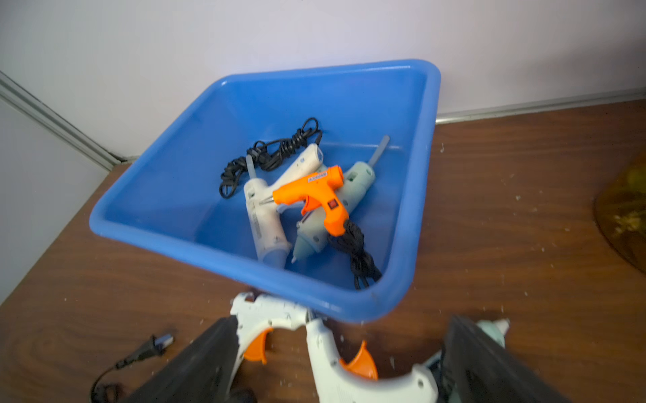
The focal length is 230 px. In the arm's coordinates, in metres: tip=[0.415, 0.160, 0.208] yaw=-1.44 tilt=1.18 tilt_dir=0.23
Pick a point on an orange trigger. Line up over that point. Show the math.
Orange trigger: at (362, 367)
Where the gripper would land: (383, 378)
Gap right in the image ≈ -0.017 m
Gap up in the image ≈ 0.006 m
Image right, in the arm's axes = (cos(yaw), sin(yaw)) = (cos(-1.44), sin(-1.44)) = (0.130, -0.991)
Image up, in the arm's axes = (-sin(yaw), cos(yaw)) = (0.991, 0.130)
Move = gap right × image right + gap up × image up = -0.017 × (0.130, -0.991) + 0.006 × (0.991, 0.130) = (0.004, 0.018) m
New position = tip + move = (0.415, 0.160) + (0.004, 0.018) = (0.419, 0.178) m
Length of the move = √(0.004² + 0.018²) = 0.018 m
Lined up before moving (within 0.02 m)? 0.018 < 0.02, so yes
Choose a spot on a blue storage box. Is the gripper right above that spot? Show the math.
Blue storage box: at (162, 210)
Where the gripper would land: (383, 378)
Gap right in the image ≈ -0.308 m
Gap up in the image ≈ 0.197 m
Image right, in the arm's axes = (cos(yaw), sin(yaw)) = (cos(-1.44), sin(-1.44)) = (0.130, -0.991)
Image up, in the arm's axes = (-sin(yaw), cos(yaw)) = (0.991, 0.130)
Move = gap right × image right + gap up × image up = -0.308 × (0.130, -0.991) + 0.197 × (0.991, 0.130) = (0.155, 0.331) m
New position = tip + move = (0.415, 0.160) + (0.155, 0.331) = (0.570, 0.491) m
Length of the move = √(0.155² + 0.331²) = 0.365 m
Lined up (within 0.02 m)? 0.365 ≥ 0.02, so no
